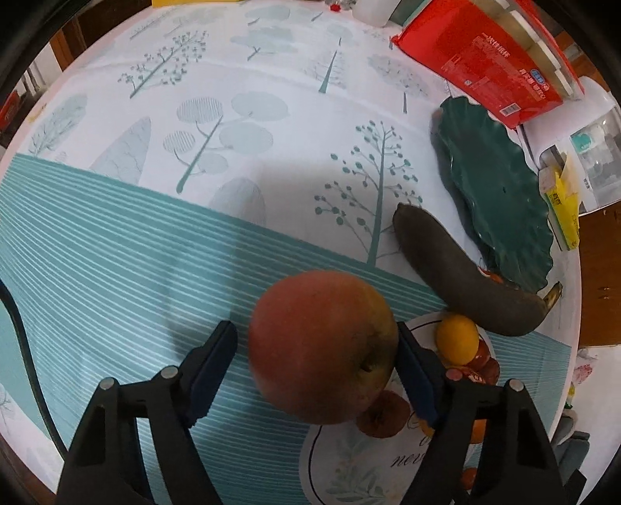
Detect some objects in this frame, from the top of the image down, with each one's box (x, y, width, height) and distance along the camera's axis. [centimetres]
1. dark brown banana: [393, 204, 169, 132]; 11.9 cm
2. brown round fruit: [248, 271, 150, 153]; 7.5 cm
3. small orange fruit: [435, 314, 44, 52]; 12.9 cm
4. brown round fruit: [466, 338, 25, 33]; 13.6 cm
5. brown round fruit: [479, 358, 21, 27]; 13.3 cm
6. brown round fruit: [356, 390, 54, 49]; 11.0 cm

